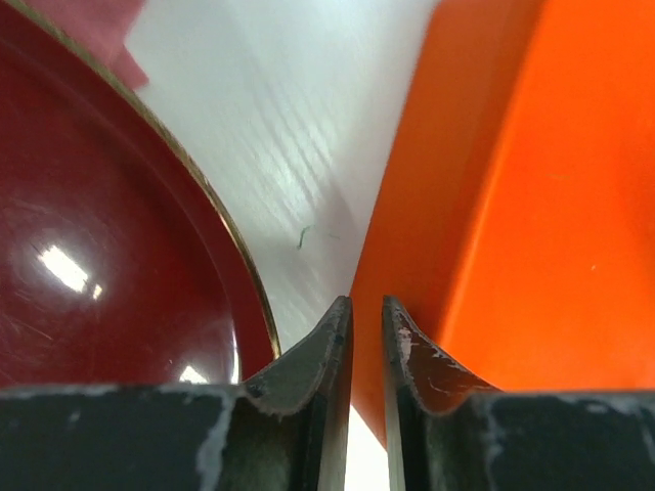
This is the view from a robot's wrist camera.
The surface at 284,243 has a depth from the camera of 171 mm.
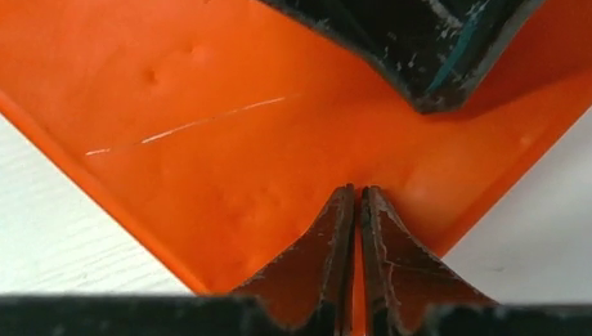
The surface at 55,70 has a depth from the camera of 152 mm.
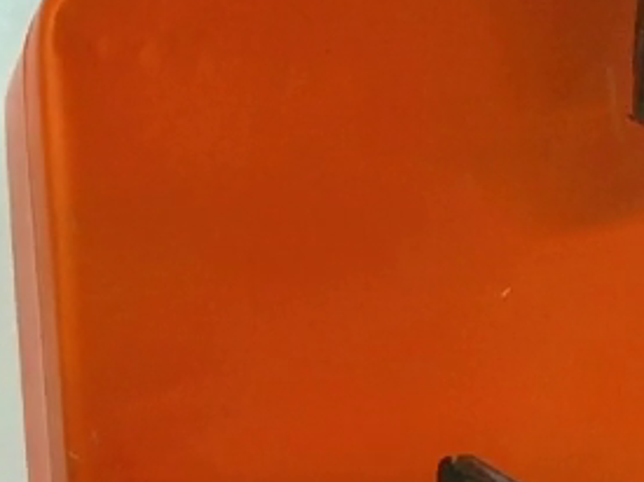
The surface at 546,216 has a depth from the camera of 204 mm.
